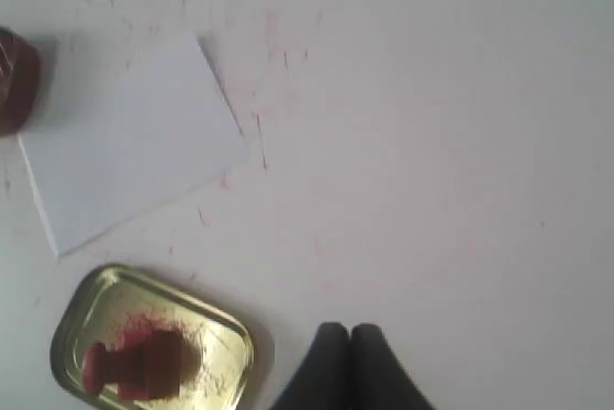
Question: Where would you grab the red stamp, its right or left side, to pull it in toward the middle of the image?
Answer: right

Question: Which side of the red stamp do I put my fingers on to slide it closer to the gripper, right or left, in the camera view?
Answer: left

